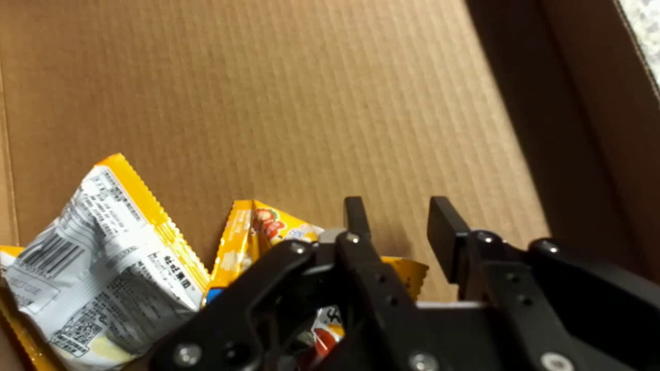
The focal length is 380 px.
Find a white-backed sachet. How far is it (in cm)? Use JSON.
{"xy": [109, 268], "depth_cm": 17.7}
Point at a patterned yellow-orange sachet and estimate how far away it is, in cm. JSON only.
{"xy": [265, 232], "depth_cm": 18.4}
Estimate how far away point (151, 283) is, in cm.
17.4
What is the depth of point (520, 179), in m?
0.189
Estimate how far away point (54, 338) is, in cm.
17.8
